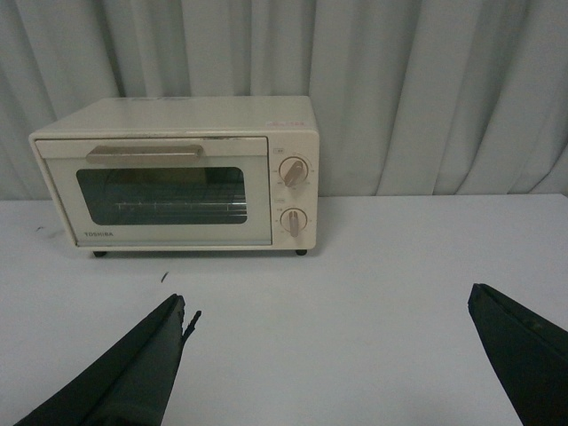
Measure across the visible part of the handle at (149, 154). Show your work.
True size ≈ 13.1 cm
Edge pixels: (87, 155), (200, 154)
Apparent size = √((200 − 87)² + (155 − 154)²) = 113 px
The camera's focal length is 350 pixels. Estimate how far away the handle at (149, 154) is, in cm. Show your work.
Depth = focal length × true size / apparent size = 350 × 13.1 / 113 = 40.6 cm
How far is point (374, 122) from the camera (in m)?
0.592
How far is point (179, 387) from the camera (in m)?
0.353
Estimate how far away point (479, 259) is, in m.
0.550
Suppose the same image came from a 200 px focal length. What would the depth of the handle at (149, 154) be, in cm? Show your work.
Depth = focal length × true size / apparent size = 200 × 13.1 / 113 = 23.2 cm
